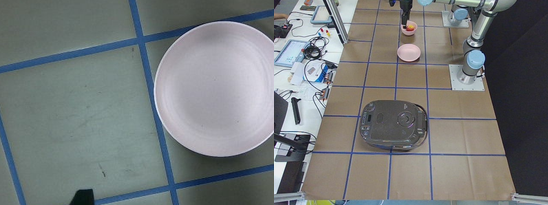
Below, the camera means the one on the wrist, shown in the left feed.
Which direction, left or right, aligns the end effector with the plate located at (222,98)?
right

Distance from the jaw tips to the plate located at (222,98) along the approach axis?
around 330 mm

